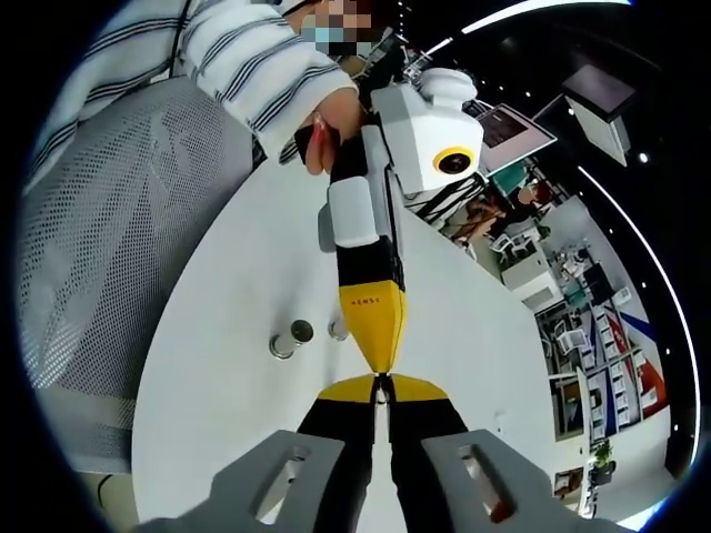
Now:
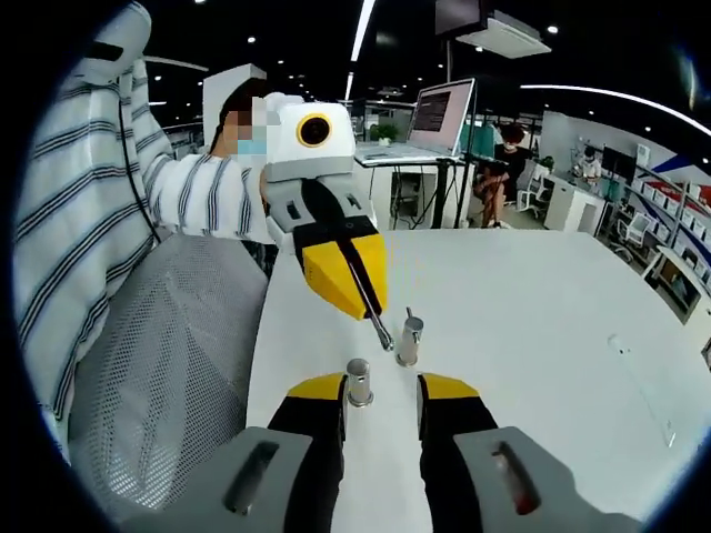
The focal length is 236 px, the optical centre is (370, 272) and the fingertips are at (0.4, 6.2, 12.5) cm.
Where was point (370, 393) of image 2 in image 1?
[292, 351]
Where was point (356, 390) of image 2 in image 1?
[282, 343]
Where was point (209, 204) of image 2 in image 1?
[243, 71]
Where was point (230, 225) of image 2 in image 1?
[248, 109]
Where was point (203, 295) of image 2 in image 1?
[180, 157]
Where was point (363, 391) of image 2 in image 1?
[290, 348]
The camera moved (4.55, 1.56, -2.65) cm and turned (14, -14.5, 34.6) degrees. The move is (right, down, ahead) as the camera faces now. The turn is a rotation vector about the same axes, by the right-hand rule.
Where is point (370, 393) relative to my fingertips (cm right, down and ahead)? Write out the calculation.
Same point in image 1: (292, 351)
Lens distortion: small
Corrected for the turn = (292, 351) rotated by (-14, 14.5, -34.6) degrees = (427, 433)
Shift in x = 427 - 370 = 57 px
Pixels from centre = 427 - 370 = 57 px
Depth = (focal length × move right - pixels from centre × move ahead) / shift = (236 × 4.55 - 57 × (-2.65)) / 57 = (1073.8 - (-151.05)) / 57 = 1224.85 / 57 = 21.5 cm
Right of the camera ≈ 0.0 cm
Down from the camera ≈ 12.3 cm
From the fingertips = (right, down, depth) - fingertips = (0.0, 12.3, 21.5) - (0.4, 6.2, 12.5) = (-0.4, 6.1, 9.0) cm
Is that point where the fingertips would close? no
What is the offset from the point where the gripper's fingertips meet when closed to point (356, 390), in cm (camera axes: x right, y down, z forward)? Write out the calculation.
Same point in image 1: (282, 343)
Lens distortion: small
Corrected for the turn = (282, 343) rotated by (-14, 14.5, -34.6) degrees = (413, 430)
Shift in x = 413 - 356 = 57 px
Pixels from centre = 413 - 370 = 43 px
Depth = (focal length × move right - pixels from centre × move ahead) / shift = (236 × 4.55 - 43 × (-2.65)) / 57 = (1073.8 - (-113.95)) / 57 = 1187.75 / 57 = 20.8 cm
Right of the camera ≈ -1.4 cm
Down from the camera ≈ 11.5 cm
From the fingertips = (right, down, depth) - fingertips = (-1.4, 11.5, 20.8) - (0.4, 6.2, 12.5) = (-1.8, 5.3, 8.3) cm
Is that point where the fingertips would close? no
